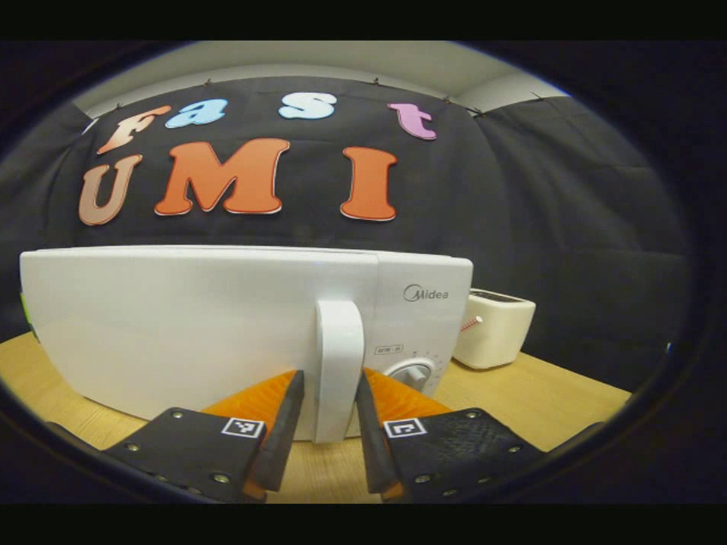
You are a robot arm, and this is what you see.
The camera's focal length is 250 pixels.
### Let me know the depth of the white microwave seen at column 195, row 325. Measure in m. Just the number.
0.108

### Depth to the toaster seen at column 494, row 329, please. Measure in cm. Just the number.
35.6

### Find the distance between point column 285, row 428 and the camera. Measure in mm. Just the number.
73

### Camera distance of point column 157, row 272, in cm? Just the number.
9.8

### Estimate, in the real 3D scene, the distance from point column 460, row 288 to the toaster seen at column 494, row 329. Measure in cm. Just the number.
27.1

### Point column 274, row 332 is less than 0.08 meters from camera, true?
No.

